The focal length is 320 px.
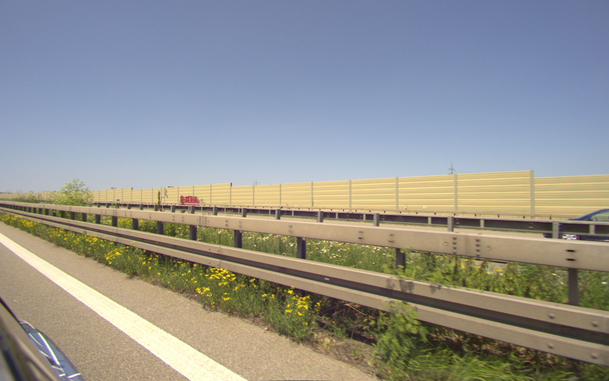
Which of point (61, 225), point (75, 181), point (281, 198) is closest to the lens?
point (61, 225)

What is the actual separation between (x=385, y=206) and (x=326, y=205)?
6.83m

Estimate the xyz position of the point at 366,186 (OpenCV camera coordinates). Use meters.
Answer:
(6.49, -0.27, 30.83)

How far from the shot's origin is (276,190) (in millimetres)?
39036

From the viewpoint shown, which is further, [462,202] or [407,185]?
[407,185]

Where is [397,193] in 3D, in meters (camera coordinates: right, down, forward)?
(8.86, 0.34, 28.76)

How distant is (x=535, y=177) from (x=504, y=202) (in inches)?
102

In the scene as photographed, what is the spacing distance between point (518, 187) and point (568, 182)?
2803 mm

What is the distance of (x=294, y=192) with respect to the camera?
121 ft

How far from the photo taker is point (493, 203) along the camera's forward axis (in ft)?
77.8

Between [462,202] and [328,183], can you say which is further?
[328,183]

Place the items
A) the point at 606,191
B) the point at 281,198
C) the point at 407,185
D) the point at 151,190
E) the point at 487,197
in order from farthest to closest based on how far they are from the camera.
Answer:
the point at 151,190 → the point at 281,198 → the point at 407,185 → the point at 487,197 → the point at 606,191

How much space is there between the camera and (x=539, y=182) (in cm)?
2198

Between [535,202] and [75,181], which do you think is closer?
[75,181]

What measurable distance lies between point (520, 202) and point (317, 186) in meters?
18.4

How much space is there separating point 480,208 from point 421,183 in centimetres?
486

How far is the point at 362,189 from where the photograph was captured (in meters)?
31.1

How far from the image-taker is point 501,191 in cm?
2339

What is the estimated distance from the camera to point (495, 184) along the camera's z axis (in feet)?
77.7

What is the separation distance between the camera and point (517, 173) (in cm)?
2278

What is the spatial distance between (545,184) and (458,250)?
24.7 m

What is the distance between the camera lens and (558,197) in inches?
839

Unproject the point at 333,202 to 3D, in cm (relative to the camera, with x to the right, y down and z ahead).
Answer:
(358, 129, 3337)
